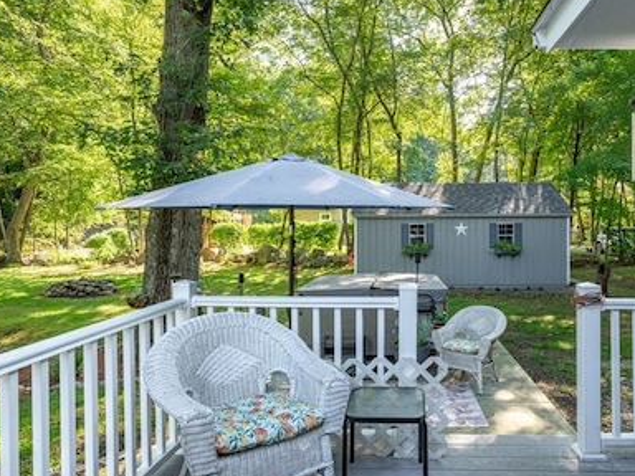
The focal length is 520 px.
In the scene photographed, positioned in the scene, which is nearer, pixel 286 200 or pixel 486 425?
pixel 286 200

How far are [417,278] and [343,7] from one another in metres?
11.4

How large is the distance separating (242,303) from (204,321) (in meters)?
0.55

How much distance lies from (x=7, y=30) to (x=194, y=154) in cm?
565

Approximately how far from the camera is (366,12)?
15309mm

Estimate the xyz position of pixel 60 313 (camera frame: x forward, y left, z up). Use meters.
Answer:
(10.14, 4.47, -1.33)

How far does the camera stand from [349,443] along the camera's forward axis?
3.21 metres

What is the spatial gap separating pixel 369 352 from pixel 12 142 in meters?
12.7

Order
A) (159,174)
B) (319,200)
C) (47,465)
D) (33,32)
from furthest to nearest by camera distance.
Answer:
(33,32) > (159,174) > (319,200) > (47,465)

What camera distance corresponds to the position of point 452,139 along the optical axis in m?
17.8

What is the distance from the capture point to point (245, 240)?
64.8 ft

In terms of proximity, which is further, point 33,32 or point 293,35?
point 293,35

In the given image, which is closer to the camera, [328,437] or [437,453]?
[328,437]

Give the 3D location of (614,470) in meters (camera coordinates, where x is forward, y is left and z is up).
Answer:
(2.70, -1.67, -1.31)

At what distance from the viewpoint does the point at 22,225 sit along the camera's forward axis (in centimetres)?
1915

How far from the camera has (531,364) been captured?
244 inches

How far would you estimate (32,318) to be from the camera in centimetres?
973

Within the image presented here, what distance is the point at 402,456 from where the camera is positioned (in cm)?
307

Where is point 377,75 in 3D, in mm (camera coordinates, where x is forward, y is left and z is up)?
(16774, -2025, 5326)

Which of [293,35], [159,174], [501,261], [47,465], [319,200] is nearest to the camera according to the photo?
[47,465]

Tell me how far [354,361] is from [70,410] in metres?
1.58

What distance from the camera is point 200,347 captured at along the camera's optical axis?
284 cm

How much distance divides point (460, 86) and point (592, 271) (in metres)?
7.58
